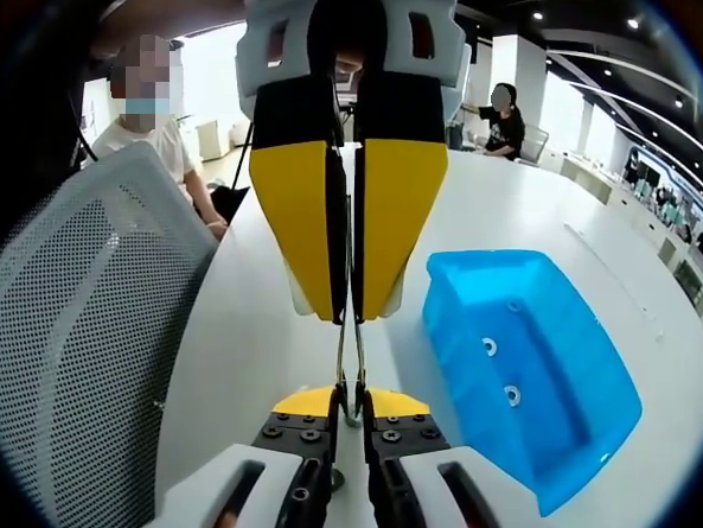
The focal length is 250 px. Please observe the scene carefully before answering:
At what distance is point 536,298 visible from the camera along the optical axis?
174 millimetres

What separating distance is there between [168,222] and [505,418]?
30.7cm

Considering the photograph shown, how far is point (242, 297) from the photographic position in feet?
0.647

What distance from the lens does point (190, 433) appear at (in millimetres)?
103

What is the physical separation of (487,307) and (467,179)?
37.0 centimetres

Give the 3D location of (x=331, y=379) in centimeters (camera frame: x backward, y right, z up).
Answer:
(-14.5, -1.3, -7.2)

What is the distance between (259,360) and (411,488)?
5.32 inches

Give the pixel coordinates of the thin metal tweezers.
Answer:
(342, 351)

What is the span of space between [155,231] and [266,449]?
9.02 inches

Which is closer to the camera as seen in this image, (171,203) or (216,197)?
(171,203)

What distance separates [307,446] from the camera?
6.4cm

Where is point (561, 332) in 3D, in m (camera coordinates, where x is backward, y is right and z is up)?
(-0.142, 0.167, -0.052)

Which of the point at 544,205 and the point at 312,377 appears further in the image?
the point at 544,205

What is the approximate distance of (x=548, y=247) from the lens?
278 mm

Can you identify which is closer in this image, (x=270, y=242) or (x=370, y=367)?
(x=370, y=367)

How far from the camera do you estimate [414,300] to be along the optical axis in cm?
19.9

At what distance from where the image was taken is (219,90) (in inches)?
117.77

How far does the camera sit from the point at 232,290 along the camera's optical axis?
20.3cm
